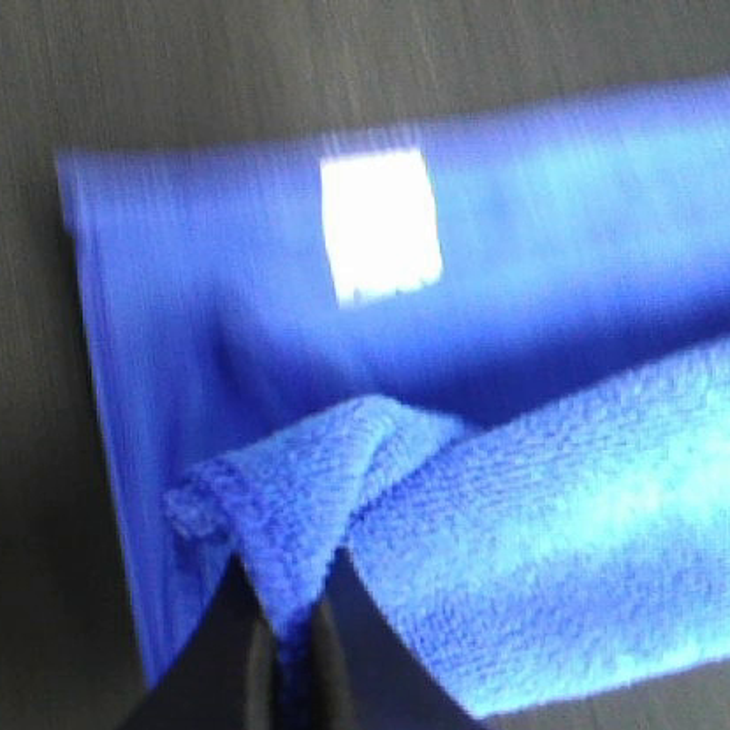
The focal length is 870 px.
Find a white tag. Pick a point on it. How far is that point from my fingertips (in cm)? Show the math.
Where the fingertips would meet: at (279, 611), depth: about 12.1 cm
White tag: at (380, 224), depth: about 19.1 cm
Ahead = object depth - fingertip depth = 19.1 - 12.1 = 7.0 cm
Right of the fingertips: about 2.2 cm
Down from the fingertips: about -6.7 cm
Total distance = sqrt(ahead^2 + right^2 + down^2) = sqrt(7.0^2 + 2.2^2 + (-6.7)^2) = 9.9 cm
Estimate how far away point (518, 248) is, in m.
0.20
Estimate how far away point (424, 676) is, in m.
0.09
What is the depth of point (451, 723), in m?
0.07
